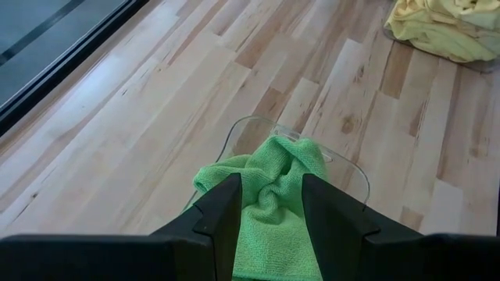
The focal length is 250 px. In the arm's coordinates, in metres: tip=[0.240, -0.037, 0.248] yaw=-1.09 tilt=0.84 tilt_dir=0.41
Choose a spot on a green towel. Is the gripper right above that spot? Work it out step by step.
Green towel: pixel (275, 253)
Going straight down, the gripper lands at: (252, 236)
Error right in the picture ≈ 0.021 m
Error up in the picture ≈ -0.016 m
Picture right, in the arm's axes = (cos(yaw), sin(yaw)) = (cos(-1.09), sin(-1.09)) = (0.462, -0.887)
Picture up, in the arm's axes = (-sin(yaw), cos(yaw)) = (0.887, 0.462)
Move = error right × picture right + error up × picture up = 0.021 × (0.462, -0.887) + (-0.016) × (0.887, 0.462) = (-0.004, -0.026) m
Goal = tip + move = (0.240, -0.037) + (-0.004, -0.026) = (0.236, -0.063) m
Distance to move = √((-0.004)² + (-0.026)²) = 0.026 m
Lined up (within 0.02 m)? 0.026 ≥ 0.02, so no
